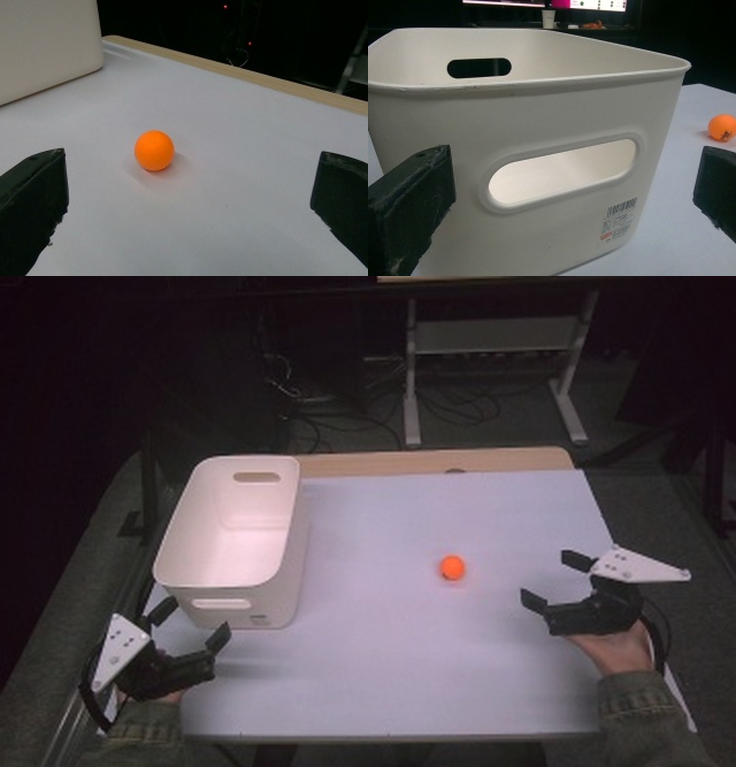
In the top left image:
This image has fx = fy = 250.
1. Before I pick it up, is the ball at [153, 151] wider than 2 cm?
yes
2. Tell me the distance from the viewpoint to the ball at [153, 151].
~23.5 cm
